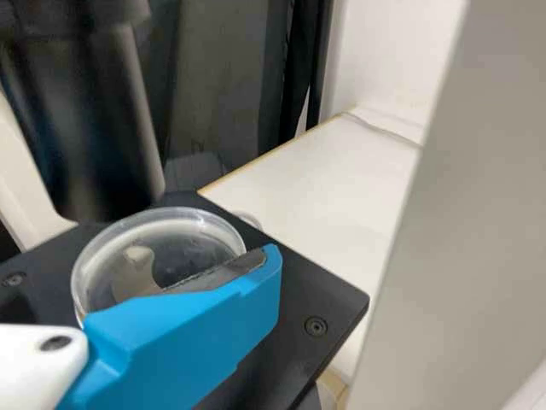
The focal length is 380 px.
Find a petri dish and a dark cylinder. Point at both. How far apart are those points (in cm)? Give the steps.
Petri dish: pixel (154, 248), depth ≈ 24.9 cm
Dark cylinder: pixel (71, 76), depth ≈ 11.6 cm
Difference in the image plane ≈ 6.9 cm
Depth difference = 24.9 - 11.6 = 13.3 cm
Straight-line distance = sqrt(difference in the image plane^2 + depth difference^2) = sqrt(6.9^2 + 13.3^2) = 15.0 cm
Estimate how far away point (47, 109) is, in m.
0.12
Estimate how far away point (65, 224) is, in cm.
27.4
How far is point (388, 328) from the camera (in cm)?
6.6
